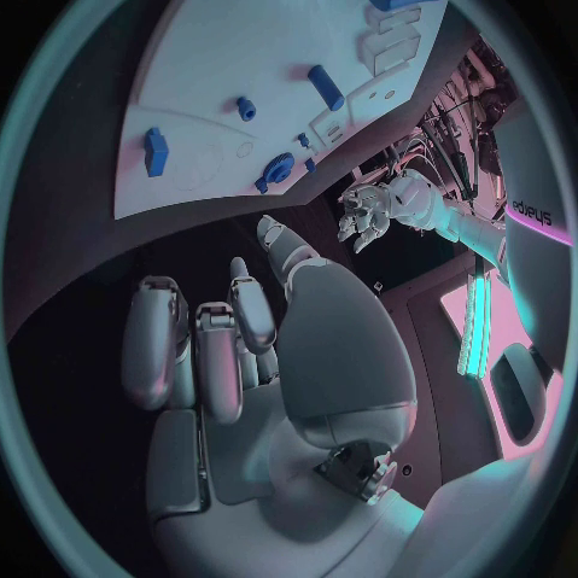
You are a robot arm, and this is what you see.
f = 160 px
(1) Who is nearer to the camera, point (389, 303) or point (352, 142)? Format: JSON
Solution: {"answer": "point (352, 142)"}
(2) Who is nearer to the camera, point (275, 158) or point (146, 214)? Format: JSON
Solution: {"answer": "point (146, 214)"}
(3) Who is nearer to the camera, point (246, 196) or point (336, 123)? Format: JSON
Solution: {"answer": "point (336, 123)"}
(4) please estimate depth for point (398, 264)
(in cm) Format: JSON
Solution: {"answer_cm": 255.6}
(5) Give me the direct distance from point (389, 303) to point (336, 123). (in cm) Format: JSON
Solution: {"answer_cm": 278.5}
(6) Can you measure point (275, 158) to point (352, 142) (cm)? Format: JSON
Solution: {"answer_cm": 25.5}
